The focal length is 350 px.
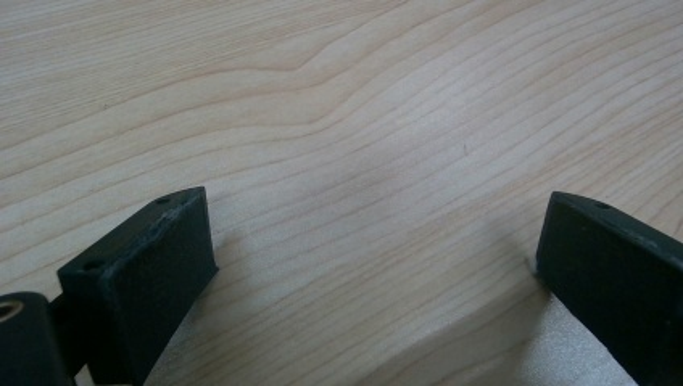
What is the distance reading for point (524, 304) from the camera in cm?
9.3

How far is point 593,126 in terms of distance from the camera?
0.12m

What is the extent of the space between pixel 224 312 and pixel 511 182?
0.304 ft

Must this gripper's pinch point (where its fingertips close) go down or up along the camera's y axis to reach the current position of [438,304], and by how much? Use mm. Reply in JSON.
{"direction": "down", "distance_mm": 22}

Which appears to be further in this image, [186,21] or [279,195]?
[186,21]

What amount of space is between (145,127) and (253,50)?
4.9cm

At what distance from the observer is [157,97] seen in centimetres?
12.3

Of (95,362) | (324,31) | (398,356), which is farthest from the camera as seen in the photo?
(324,31)

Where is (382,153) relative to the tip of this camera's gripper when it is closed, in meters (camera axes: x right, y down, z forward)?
(0.004, -0.020, 0.000)

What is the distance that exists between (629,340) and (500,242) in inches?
1.56

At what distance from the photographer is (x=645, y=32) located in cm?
13.8

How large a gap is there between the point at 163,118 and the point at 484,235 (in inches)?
4.36

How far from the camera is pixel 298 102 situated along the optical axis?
0.402 feet

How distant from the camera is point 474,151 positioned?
0.374ft

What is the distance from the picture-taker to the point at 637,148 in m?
0.12

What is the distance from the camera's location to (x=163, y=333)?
69 mm

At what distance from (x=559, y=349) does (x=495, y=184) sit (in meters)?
0.05

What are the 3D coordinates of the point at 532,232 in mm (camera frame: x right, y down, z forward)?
(56, 11, 102)

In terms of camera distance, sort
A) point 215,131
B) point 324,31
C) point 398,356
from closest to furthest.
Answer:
point 398,356 < point 215,131 < point 324,31

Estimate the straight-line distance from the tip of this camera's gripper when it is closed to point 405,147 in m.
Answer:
0.03

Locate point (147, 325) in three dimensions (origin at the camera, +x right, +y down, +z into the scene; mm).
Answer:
(-36, 25, 64)

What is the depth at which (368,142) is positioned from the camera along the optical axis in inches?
4.55

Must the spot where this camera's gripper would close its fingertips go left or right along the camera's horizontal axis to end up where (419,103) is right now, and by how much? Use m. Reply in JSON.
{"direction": "right", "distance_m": 0.018}

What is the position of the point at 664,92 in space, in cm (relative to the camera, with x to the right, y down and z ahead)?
(11.6, -3.6, 12.5)

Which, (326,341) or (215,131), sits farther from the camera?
(215,131)

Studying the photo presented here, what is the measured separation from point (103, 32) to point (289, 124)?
0.09m

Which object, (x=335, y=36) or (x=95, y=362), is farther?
(x=335, y=36)
